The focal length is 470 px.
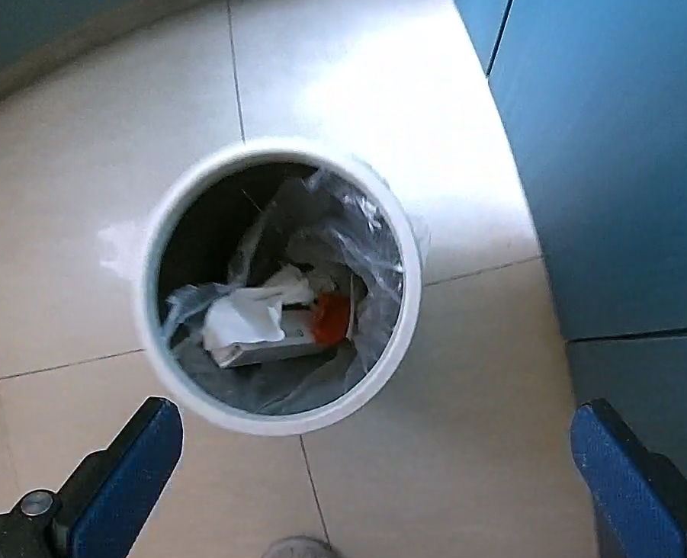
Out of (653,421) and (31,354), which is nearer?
(653,421)

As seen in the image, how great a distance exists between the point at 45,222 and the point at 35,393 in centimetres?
29.4

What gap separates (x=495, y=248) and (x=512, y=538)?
412 mm

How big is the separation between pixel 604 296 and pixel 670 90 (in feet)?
0.700

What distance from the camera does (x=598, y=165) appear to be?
319mm

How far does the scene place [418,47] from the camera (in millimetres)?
657

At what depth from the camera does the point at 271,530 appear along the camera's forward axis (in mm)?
598

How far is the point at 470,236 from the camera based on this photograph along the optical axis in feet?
2.021

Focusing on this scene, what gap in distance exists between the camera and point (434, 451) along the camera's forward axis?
0.588 metres

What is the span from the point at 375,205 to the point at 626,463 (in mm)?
328

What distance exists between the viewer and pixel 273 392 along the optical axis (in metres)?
0.436

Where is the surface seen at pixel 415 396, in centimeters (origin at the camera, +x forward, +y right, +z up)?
(60.0, 9.3, -15.5)

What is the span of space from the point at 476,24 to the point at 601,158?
1.070 feet

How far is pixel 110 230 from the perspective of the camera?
0.683 m

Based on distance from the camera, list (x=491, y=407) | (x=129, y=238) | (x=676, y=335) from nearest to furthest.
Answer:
(x=676, y=335), (x=491, y=407), (x=129, y=238)

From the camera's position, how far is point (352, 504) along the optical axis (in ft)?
1.939

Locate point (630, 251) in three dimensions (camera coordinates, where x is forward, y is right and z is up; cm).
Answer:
(30.2, 21.2, 1.9)

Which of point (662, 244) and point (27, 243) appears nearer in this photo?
point (662, 244)

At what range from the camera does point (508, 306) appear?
1.967 feet

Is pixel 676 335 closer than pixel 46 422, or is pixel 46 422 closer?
pixel 676 335

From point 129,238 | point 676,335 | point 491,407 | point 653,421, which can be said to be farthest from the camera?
point 129,238

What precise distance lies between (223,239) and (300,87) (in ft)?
1.074

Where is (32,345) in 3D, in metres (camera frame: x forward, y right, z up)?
(0.679, -0.539, -0.117)
